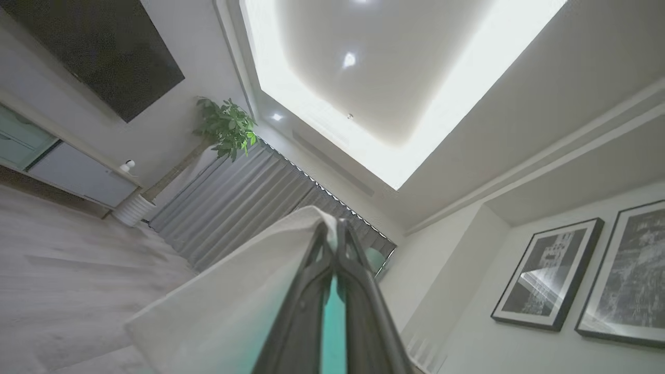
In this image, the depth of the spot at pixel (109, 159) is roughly 247 centimeters.
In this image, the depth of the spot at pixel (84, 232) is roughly 197 centimeters.
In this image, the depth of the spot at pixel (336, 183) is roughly 392 centimeters.
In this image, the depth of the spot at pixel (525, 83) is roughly 142 centimeters.
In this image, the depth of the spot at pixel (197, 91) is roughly 282 centimeters.
